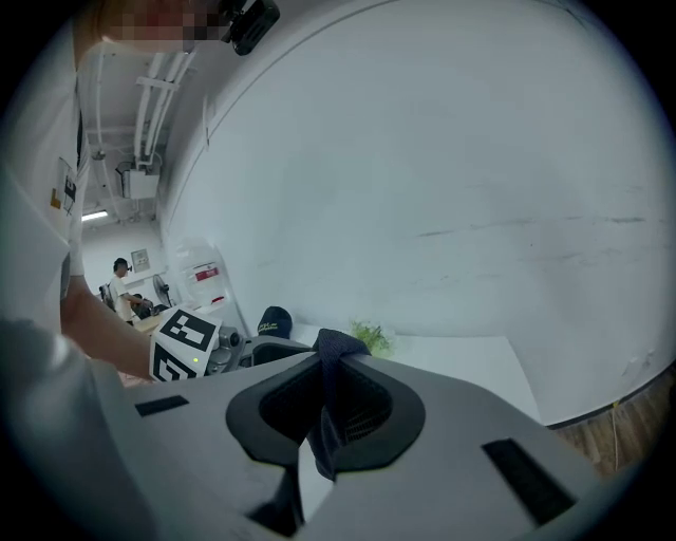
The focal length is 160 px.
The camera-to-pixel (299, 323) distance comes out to 0.723 m.
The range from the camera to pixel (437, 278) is 0.422 m.
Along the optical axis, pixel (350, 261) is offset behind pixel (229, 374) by 0.489 m.
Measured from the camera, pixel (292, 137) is 0.536 m away.
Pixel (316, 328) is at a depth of 0.659 m.
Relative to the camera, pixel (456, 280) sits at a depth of 0.394 m.
